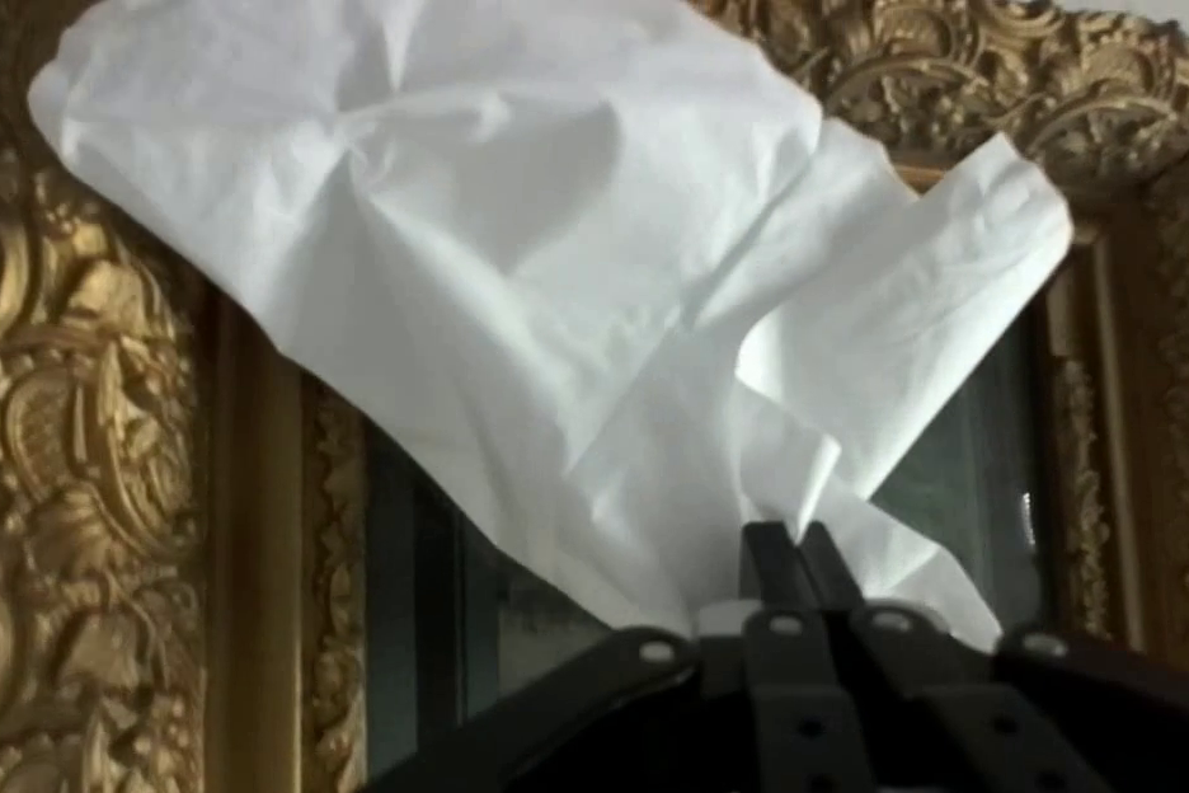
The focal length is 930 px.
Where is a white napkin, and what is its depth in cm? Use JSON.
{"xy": [531, 211], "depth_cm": 15.7}
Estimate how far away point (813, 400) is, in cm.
16.4
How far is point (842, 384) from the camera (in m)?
0.165
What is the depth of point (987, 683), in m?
0.111
